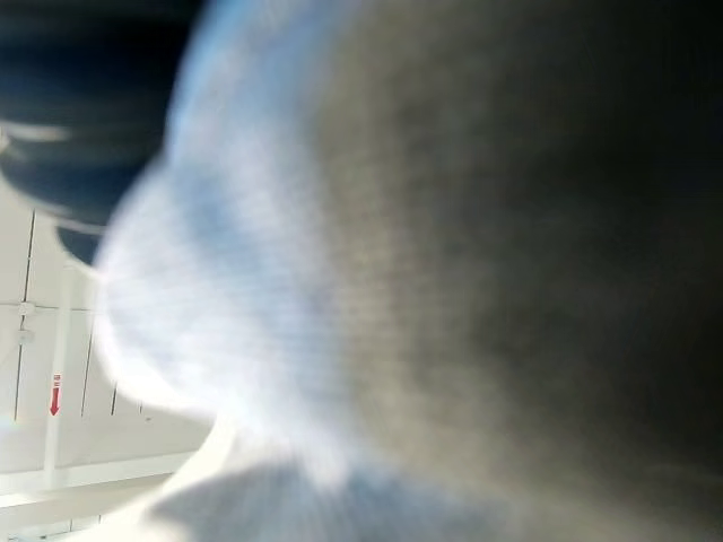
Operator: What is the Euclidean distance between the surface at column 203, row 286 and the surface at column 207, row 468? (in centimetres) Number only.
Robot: 4
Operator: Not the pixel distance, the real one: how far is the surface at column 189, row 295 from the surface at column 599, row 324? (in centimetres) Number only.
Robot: 6
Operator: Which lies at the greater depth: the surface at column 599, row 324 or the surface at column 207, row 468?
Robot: surface at column 207, row 468
